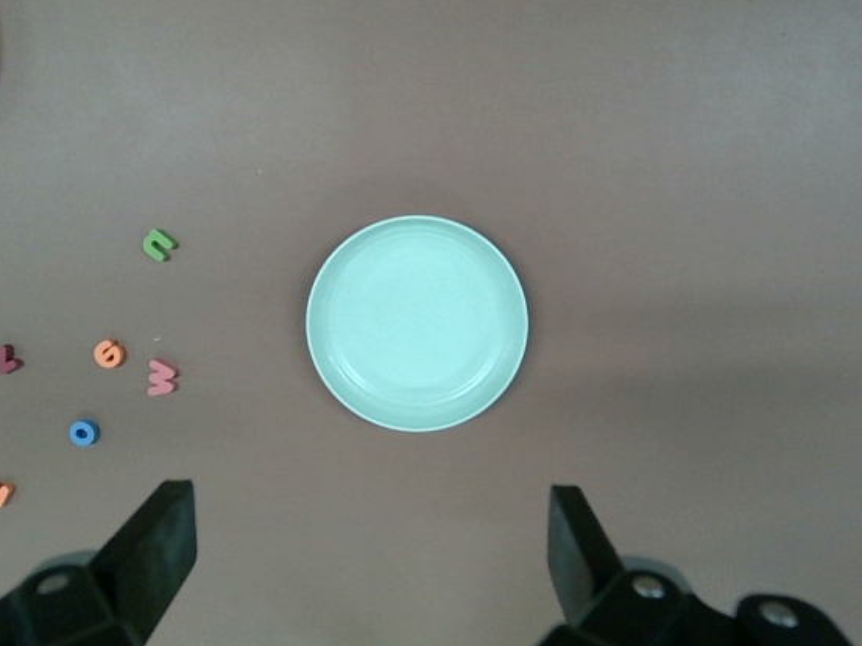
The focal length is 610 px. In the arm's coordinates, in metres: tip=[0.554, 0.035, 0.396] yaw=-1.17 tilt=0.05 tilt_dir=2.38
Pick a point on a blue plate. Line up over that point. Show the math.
Blue plate: at (418, 308)
Going straight down, the gripper lands at: (419, 286)
Error right in the image ≈ 0.000 m
Error up in the image ≈ -0.022 m
Image right, in the arm's axes = (cos(yaw), sin(yaw)) = (cos(-1.17), sin(-1.17)) = (0.390, -0.921)
Image up, in the arm's axes = (-sin(yaw), cos(yaw)) = (0.921, 0.390)
Move = error right × image right + error up × image up = 0.000 × (0.390, -0.921) + (-0.022) × (0.921, 0.390) = (-0.020, -0.009) m
New position = tip + move = (0.554, 0.035) + (-0.020, -0.009) = (0.534, 0.026) m
Distance to move = √((-0.020)² + (-0.009)²) = 0.022 m
Lined up to begin with (within 0.02 m)? 0.022 ≥ 0.02, so no
